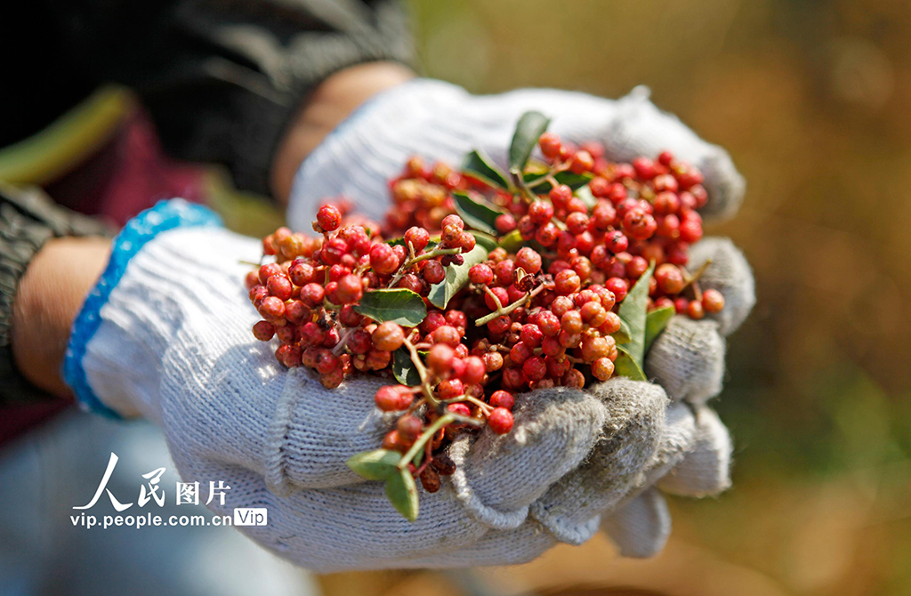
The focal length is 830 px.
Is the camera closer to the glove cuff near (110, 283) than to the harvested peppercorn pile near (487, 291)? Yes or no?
No.

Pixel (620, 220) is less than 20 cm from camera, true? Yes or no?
No.

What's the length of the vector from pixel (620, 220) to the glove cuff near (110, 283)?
164 mm.

